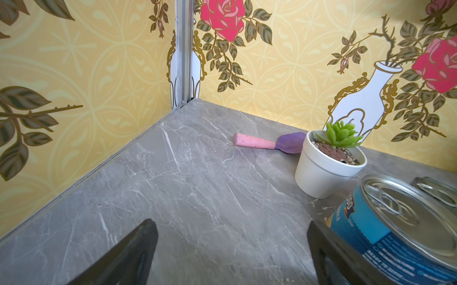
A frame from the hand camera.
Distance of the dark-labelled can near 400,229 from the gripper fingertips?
Distance is 14.7 cm.

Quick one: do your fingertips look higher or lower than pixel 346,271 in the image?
The fingertips are higher in the image.

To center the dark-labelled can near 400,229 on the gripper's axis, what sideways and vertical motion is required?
Shift 14.1 cm right and 3.4 cm down.

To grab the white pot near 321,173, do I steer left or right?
That's right.

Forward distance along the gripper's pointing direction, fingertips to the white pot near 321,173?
13.8 cm ahead.

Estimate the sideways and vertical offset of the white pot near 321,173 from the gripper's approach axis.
Shift 14.5 cm right and 7.3 cm down.

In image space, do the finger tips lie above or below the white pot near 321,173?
In the frame, the finger tips are below the white pot near 321,173.

